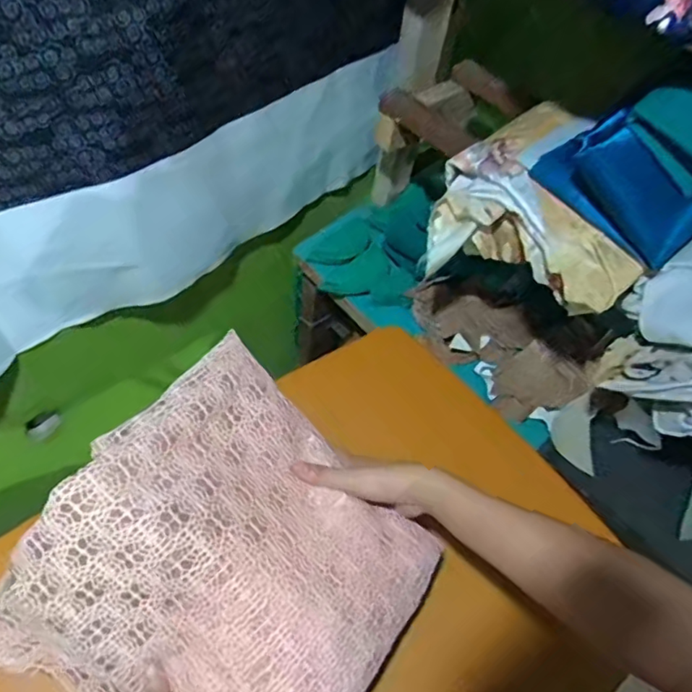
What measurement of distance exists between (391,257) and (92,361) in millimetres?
554

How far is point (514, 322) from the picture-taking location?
3.038 ft

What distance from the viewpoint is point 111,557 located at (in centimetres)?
37.9

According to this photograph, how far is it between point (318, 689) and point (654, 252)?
1.707 ft

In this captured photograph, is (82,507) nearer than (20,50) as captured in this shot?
Yes

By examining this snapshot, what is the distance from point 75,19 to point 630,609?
26.43 inches

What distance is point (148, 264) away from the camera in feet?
2.595

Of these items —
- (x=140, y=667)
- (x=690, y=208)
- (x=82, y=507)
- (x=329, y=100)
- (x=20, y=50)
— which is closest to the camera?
(x=82, y=507)

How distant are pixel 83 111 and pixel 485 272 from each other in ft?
2.007

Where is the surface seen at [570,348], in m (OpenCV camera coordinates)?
(0.354, 0.006, 0.923)

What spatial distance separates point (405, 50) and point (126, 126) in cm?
42.4

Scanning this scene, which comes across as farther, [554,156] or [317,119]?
[317,119]

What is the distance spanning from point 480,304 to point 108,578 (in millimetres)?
689

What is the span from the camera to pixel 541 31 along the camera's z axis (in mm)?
945

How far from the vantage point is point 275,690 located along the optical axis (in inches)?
15.63

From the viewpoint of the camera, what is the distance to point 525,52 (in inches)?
39.83

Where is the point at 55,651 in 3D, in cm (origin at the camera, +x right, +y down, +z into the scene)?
(-22.6, 23.7, 39.9)

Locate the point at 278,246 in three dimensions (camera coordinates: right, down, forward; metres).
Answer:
(-0.141, -0.198, 1.132)

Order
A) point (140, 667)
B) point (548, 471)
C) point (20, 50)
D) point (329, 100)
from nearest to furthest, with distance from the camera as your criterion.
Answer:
point (140, 667), point (20, 50), point (548, 471), point (329, 100)

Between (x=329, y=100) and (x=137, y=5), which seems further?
(x=329, y=100)

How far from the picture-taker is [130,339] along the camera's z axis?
0.953m

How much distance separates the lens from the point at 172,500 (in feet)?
1.309

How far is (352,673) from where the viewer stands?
0.436 metres
